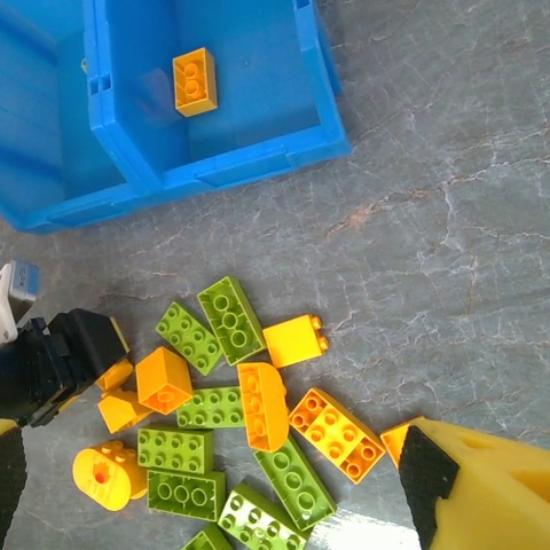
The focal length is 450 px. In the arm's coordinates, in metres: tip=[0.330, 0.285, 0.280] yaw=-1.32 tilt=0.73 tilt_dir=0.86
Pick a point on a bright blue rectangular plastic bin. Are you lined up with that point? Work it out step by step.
Bright blue rectangular plastic bin: pixel (217, 160)
Going straight down, the gripper lands at: (377, 359)
Error right in the picture ≈ -0.099 m
Error up in the picture ≈ 0.147 m
Picture right, in the arm's axes = (cos(yaw), sin(yaw)) = (cos(-1.32), sin(-1.32)) = (0.248, -0.969)
Picture up, in the arm's axes = (-sin(yaw), cos(yaw)) = (0.969, 0.248)
Move = error right · picture right + error up · picture up = -0.099 · (0.248, -0.969) + 0.147 · (0.969, 0.248) = (0.118, 0.132) m
Target = tip + move = (0.330, 0.285) + (0.118, 0.132) = (0.448, 0.417) m
Length of the move = √(0.118² + 0.132²) = 0.177 m
Lined up (within 0.02 m)? 0.177 ≥ 0.02, so no
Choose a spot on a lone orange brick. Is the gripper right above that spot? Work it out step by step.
Lone orange brick: pixel (195, 81)
Going straight down, the gripper lands at: (377, 359)
Error right in the picture ≈ -0.133 m
Error up in the picture ≈ 0.233 m
Picture right, in the arm's axes = (cos(yaw), sin(yaw)) = (cos(-1.32), sin(-1.32)) = (0.248, -0.969)
Picture up, in the arm's axes = (-sin(yaw), cos(yaw)) = (0.969, 0.248)
Move = error right · picture right + error up · picture up = -0.133 · (0.248, -0.969) + 0.233 · (0.969, 0.248) = (0.193, 0.187) m
Target = tip + move = (0.330, 0.285) + (0.193, 0.187) = (0.523, 0.472) m
Length of the move = √(0.193² + 0.187²) = 0.269 m
Lined up (within 0.02 m)? 0.269 ≥ 0.02, so no
